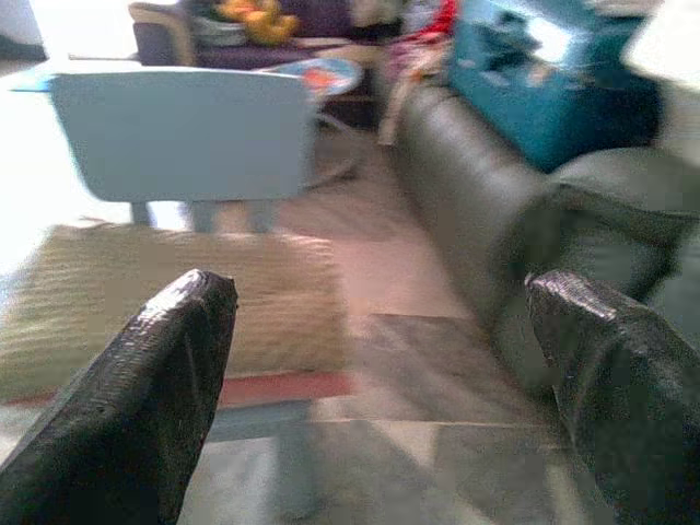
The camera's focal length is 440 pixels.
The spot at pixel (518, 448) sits 89.7cm from the camera.
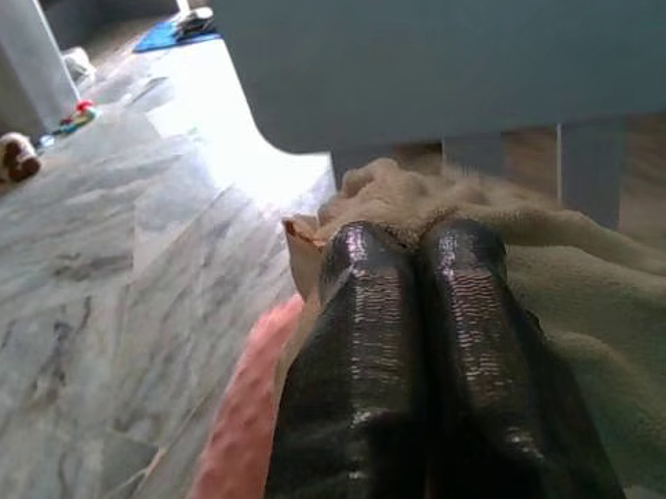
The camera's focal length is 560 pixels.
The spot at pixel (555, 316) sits 10.4cm from the camera.
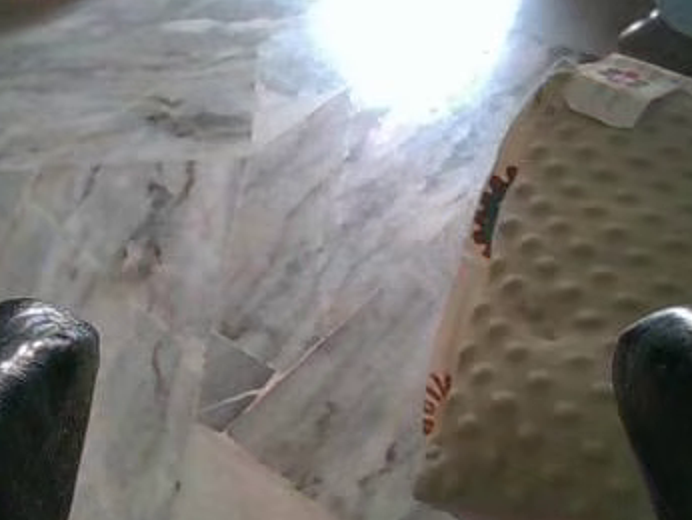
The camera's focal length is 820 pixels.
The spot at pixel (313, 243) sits 104.8cm from the camera.
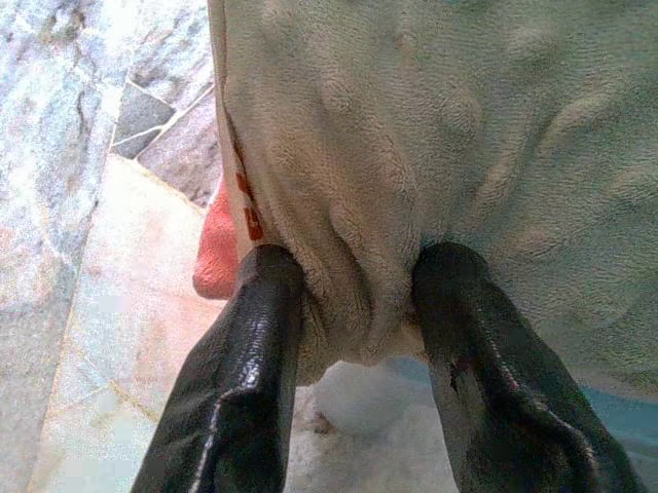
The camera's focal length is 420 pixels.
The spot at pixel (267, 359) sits 6.2cm from the camera.
